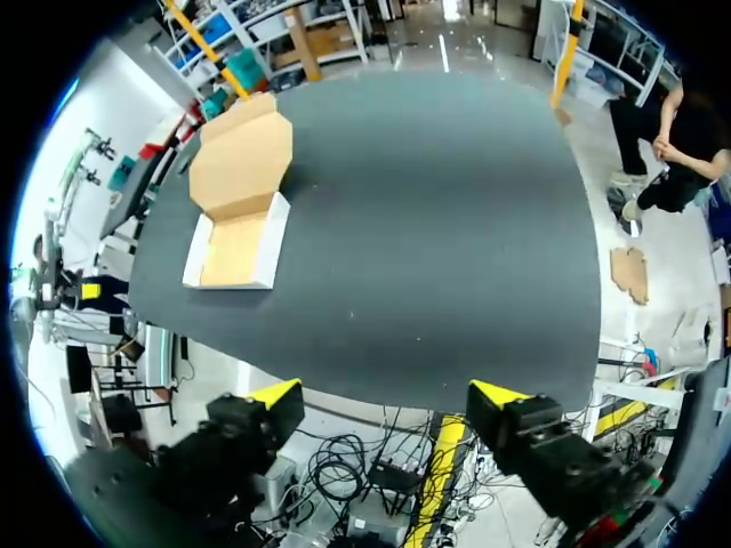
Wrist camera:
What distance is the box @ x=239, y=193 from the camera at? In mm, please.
325 mm from the camera.
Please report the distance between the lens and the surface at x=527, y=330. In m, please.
Its depth is about 0.253 m.
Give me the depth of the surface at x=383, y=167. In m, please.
I'd estimate 0.337 m.
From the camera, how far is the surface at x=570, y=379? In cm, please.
22.6 cm, roughly.
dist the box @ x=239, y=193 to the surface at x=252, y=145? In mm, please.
Around 85 mm, point to point.
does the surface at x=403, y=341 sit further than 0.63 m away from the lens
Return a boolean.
false
